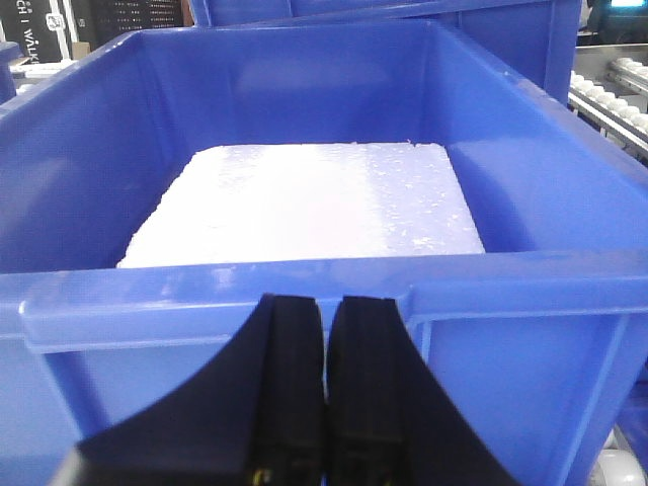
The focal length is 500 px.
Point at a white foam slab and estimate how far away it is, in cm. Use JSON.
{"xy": [305, 203], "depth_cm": 39.2}
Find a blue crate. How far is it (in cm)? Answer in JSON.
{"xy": [305, 91], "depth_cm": 58.8}
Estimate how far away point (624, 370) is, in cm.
19.2
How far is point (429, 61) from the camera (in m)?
0.552
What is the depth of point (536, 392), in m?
0.205
